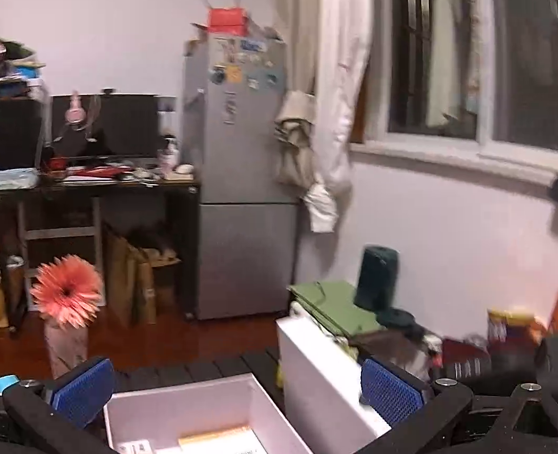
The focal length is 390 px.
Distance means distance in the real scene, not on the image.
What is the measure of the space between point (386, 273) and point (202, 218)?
884 millimetres

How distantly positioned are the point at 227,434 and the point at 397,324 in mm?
958

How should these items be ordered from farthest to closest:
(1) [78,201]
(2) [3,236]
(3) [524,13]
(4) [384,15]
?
1. (1) [78,201]
2. (4) [384,15]
3. (2) [3,236]
4. (3) [524,13]

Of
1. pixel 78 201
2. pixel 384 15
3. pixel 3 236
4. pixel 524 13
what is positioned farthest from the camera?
pixel 78 201

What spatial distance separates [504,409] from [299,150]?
5.520 ft

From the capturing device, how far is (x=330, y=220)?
172.7cm

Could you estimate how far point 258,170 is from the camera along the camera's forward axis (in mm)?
1859

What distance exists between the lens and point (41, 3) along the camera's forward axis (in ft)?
5.435

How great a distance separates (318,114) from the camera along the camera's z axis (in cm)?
164.6

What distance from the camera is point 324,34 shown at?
157.4 cm

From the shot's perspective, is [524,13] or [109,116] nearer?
[524,13]

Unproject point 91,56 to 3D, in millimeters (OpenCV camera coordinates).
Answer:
(-1010, -984, 1853)

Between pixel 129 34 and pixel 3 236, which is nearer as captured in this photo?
pixel 3 236

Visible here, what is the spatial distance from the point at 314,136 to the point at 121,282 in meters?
1.158

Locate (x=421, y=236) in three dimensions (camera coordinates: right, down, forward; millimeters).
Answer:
(523, 28, 1369)

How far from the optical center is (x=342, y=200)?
179.2 cm

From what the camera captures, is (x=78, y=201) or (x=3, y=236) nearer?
(x=3, y=236)

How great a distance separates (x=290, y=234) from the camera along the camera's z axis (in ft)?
6.650

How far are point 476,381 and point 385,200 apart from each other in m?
1.331

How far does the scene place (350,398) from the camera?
31.7 centimetres

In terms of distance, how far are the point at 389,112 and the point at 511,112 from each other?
0.696 m

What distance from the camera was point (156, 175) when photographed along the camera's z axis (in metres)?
1.859

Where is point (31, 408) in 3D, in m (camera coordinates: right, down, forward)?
(-0.056, 0.040, 0.069)
